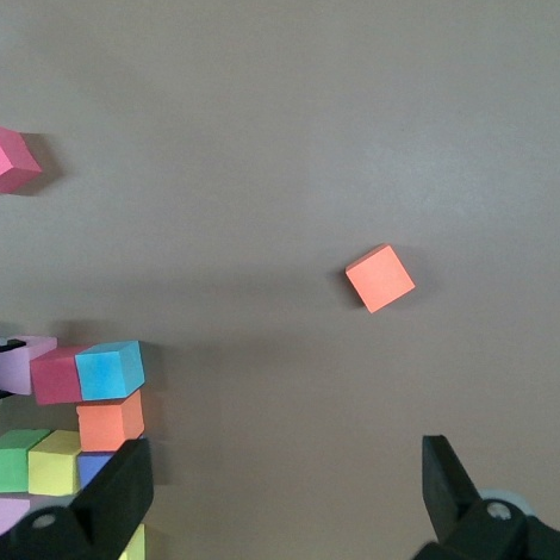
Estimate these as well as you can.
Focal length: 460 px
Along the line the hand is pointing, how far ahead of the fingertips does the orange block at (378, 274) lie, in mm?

~390 mm

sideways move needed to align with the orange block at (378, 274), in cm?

right by 8.6 cm

